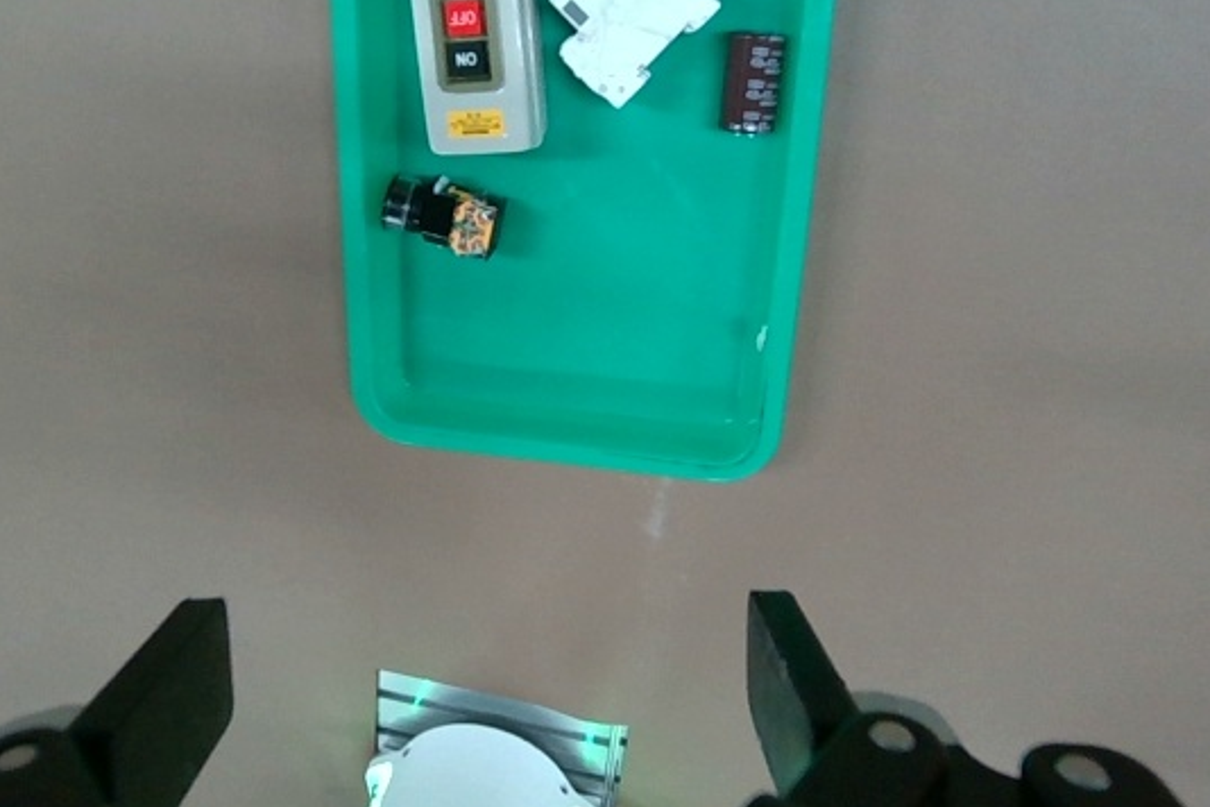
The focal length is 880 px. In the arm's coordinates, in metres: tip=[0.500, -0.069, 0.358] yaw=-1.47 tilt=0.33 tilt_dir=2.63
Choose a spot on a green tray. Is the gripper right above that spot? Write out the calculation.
Green tray: at (619, 338)
Spot straight below the gripper: (652, 165)
Offset right in the picture ≈ -0.017 m
Offset up in the picture ≈ -0.108 m
Picture right, in the arm's axes = (cos(yaw), sin(yaw)) = (cos(-1.47), sin(-1.47)) = (0.101, -0.995)
Picture up, in the arm's axes = (-sin(yaw), cos(yaw)) = (0.995, 0.101)
Move = offset right * picture right + offset up * picture up = -0.017 * (0.101, -0.995) + (-0.108) * (0.995, 0.101) = (-0.109, 0.006) m
New position = tip + move = (0.500, -0.069) + (-0.109, 0.006) = (0.391, -0.063) m
Distance to move = sqrt((-0.109)^2 + 0.006^2) = 0.109 m
Lined up (within 0.02 m)? 0.109 >= 0.02, so no
